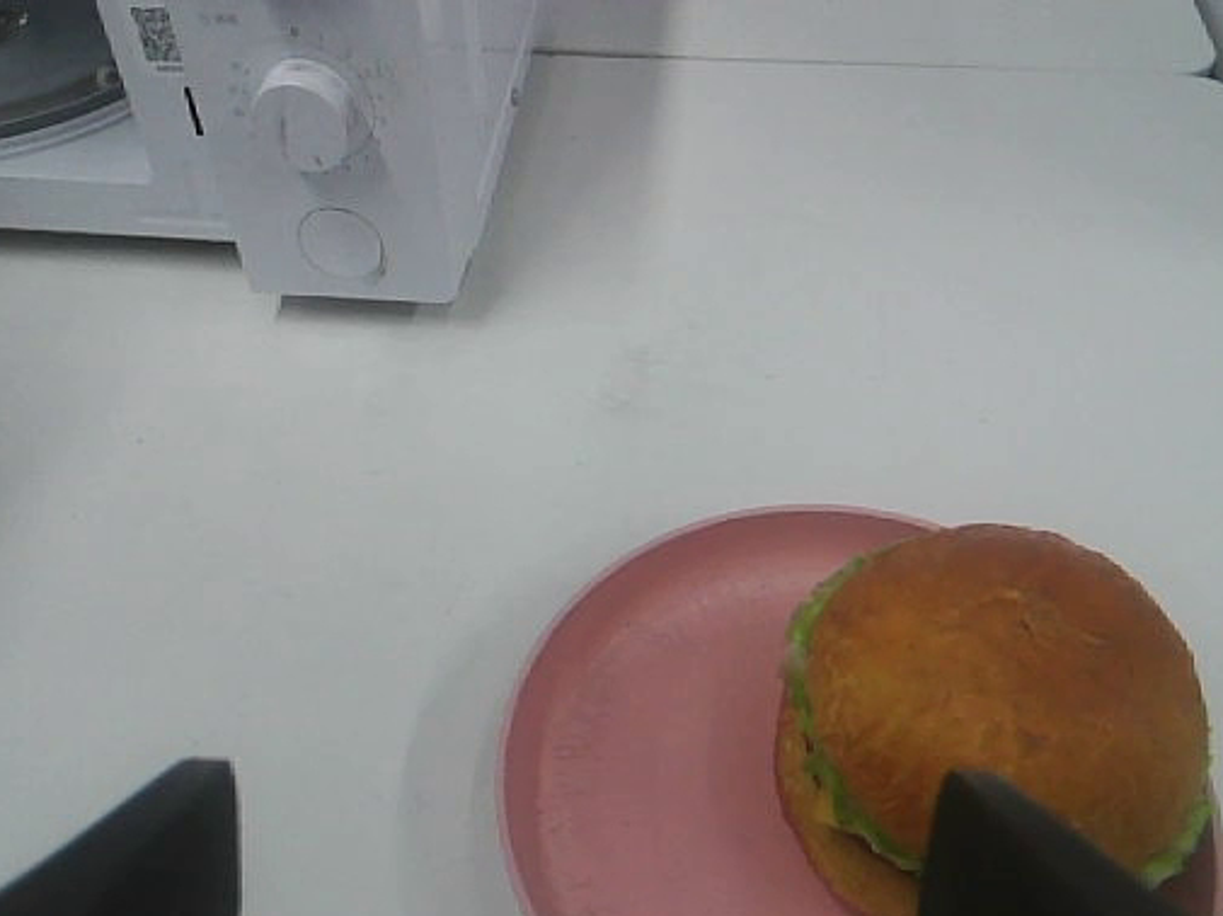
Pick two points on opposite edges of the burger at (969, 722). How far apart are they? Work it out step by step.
True span: about 11.8 cm
Edge pixels: (775, 761), (1198, 677)
Span in the image = sqrt((1198 - 775)^2 + (761 - 677)^2) = 431 px
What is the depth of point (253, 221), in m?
0.494
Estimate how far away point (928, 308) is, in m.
0.531
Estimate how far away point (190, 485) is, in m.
0.473
